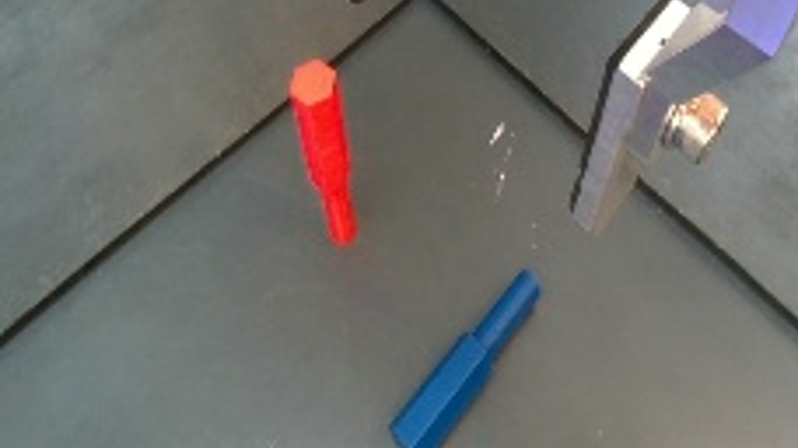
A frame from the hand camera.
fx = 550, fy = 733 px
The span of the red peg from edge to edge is 0.021 m.
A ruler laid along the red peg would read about 0.098 m.
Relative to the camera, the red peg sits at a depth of 0.279 m.
